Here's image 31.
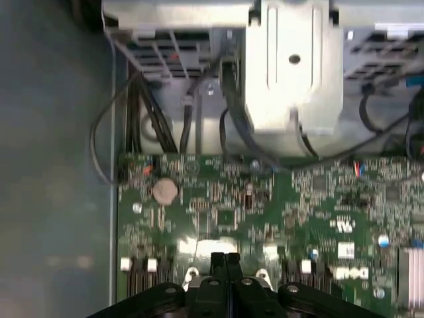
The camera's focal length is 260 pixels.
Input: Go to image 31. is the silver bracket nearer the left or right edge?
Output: right
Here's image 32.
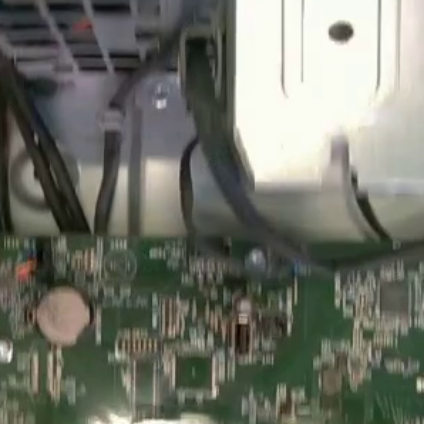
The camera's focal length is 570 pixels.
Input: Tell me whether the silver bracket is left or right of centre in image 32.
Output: right
